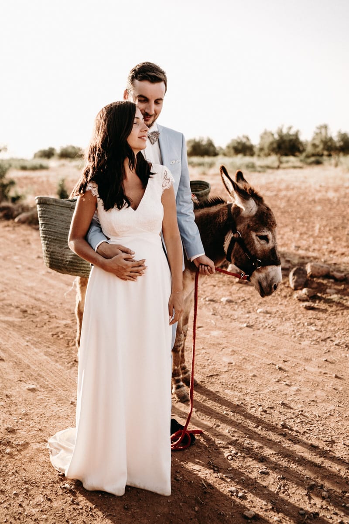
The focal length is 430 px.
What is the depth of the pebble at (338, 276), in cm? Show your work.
Endpoints: (329, 274), (346, 278)
Actual size ≈ 28.1 cm
Size in pixels = √((346 − 329)² + (278 − 274)²) = 17 px
Depth = focal length × actual size / size in pixels = 430 × 28.1 / 17 = 710.8 cm
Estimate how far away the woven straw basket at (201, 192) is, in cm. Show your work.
Endpoints: (200, 180), (200, 202)
Actual size ≈ 24.4 cm
Size in pixels = 202 − 180 = 22 px
Depth = focal length × actual size / size in pixels = 430 × 24.4 / 22 = 476.9 cm
